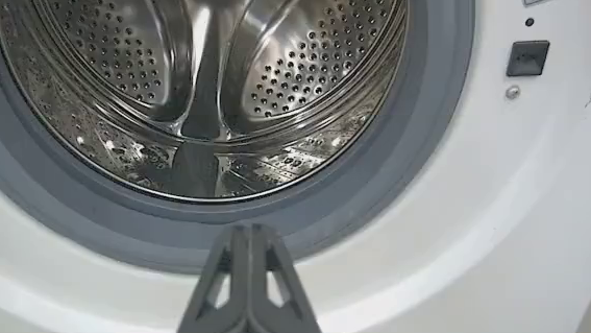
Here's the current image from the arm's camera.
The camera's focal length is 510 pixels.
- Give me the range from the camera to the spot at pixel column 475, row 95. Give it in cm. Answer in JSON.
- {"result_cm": 34.7}
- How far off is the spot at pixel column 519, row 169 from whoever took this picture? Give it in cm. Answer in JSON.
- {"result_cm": 37.5}
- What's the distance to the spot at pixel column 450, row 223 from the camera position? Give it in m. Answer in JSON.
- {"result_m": 0.400}
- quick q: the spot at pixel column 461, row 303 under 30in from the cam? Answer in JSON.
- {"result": true}
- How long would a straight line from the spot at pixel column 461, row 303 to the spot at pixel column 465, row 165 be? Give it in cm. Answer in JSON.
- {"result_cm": 12.1}
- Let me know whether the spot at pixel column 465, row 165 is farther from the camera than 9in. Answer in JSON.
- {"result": true}
